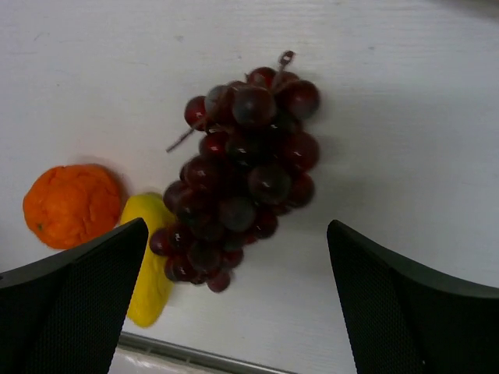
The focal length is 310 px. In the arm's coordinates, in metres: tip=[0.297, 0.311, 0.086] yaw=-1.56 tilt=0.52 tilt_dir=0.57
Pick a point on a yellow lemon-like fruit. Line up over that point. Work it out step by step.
Yellow lemon-like fruit: at (153, 287)
Spot straight below the gripper: (241, 219)
Error right in the picture ≈ -0.077 m
Error up in the picture ≈ -0.086 m
Picture right, in the arm's axes = (cos(yaw), sin(yaw)) = (cos(-1.56), sin(-1.56)) = (0.011, -1.000)
Picture up, in the arm's axes = (-sin(yaw), cos(yaw)) = (1.000, 0.011)
Move = error right · picture right + error up · picture up = -0.077 · (0.011, -1.000) + (-0.086) · (1.000, 0.011) = (-0.087, 0.076) m
New position = tip + move = (0.297, 0.311) + (-0.087, 0.076) = (0.210, 0.387) m
Distance to move = √((-0.087)² + 0.076²) = 0.116 m
Lined up already (within 0.02 m)? 0.116 ≥ 0.02, so no
